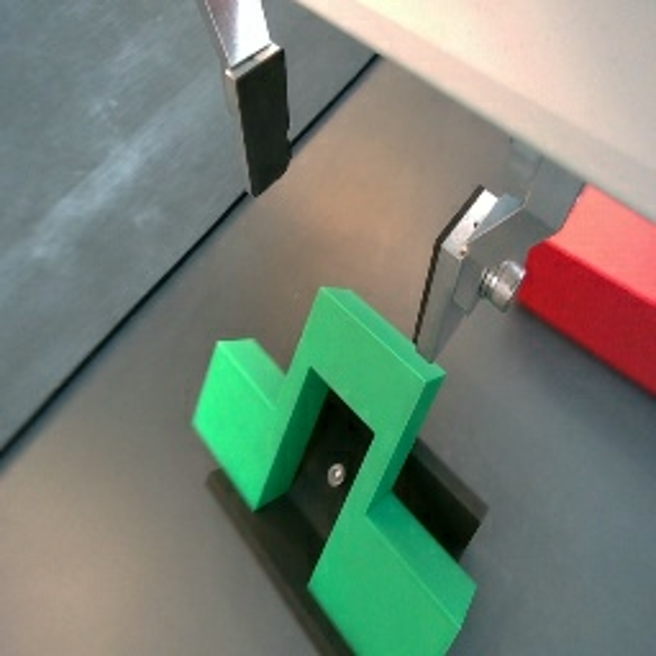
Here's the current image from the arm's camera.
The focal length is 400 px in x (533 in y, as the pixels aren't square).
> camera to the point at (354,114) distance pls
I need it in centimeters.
38.7 centimeters
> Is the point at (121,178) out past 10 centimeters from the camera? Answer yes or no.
Yes
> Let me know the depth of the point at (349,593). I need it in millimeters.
184 millimeters
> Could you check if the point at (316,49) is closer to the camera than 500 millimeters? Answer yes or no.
Yes
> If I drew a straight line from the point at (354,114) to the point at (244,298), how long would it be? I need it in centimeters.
18.1 centimeters
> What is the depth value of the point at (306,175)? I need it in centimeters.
36.2 centimeters
